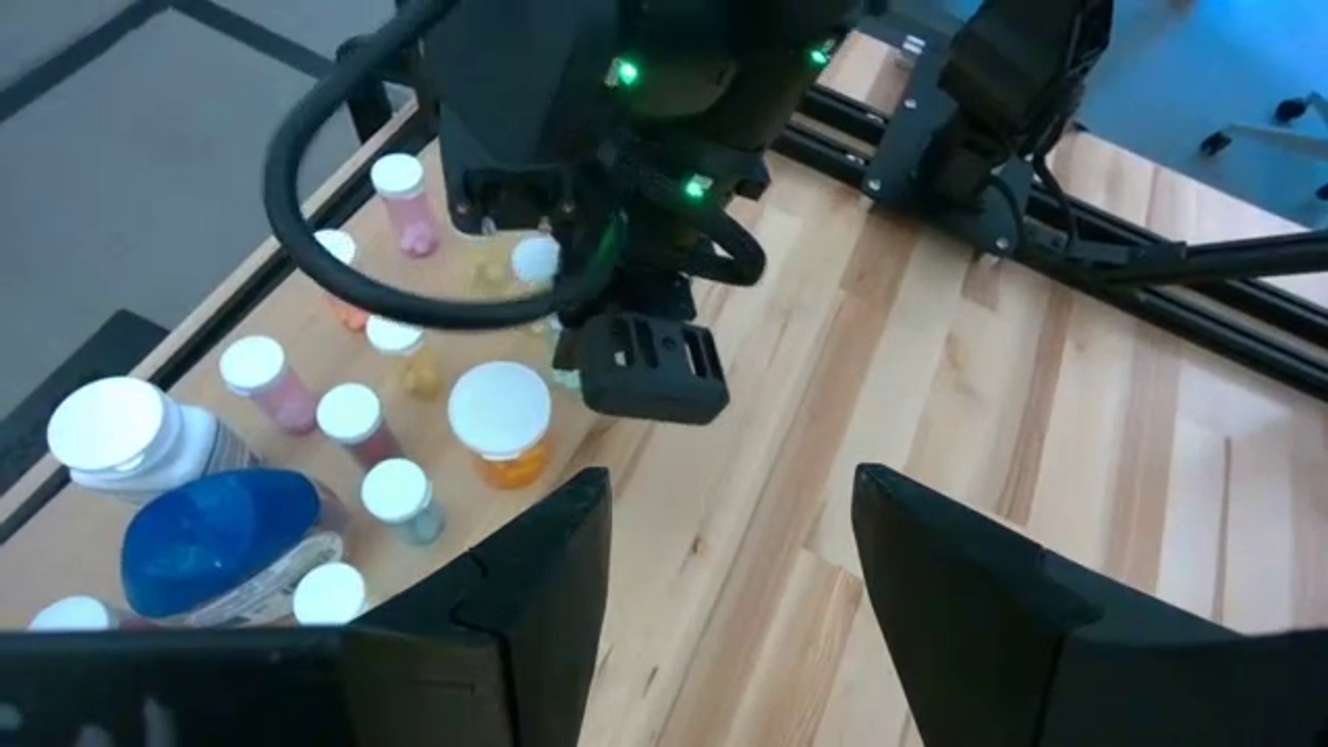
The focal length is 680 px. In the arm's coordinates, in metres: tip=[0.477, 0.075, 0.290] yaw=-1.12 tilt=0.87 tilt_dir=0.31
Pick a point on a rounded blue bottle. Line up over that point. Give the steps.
Rounded blue bottle: at (218, 542)
Where the gripper would land: (607, 680)
Offset right in the image ≈ -0.152 m
Offset up in the image ≈ 0.031 m
Image right, in the arm's axes = (cos(yaw), sin(yaw)) = (cos(-1.12), sin(-1.12)) = (0.436, -0.900)
Image up, in the arm's axes = (-sin(yaw), cos(yaw)) = (0.900, 0.436)
Move = offset right × image right + offset up × image up = -0.152 × (0.436, -0.900) + 0.031 × (0.900, 0.436) = (-0.038, 0.150) m
Target = tip + move = (0.477, 0.075) + (-0.038, 0.150) = (0.439, 0.225) m
Length of the move = √((-0.038)² + 0.150²) = 0.155 m
Lined up to begin with (within 0.02 m)? 0.155 ≥ 0.02, so no
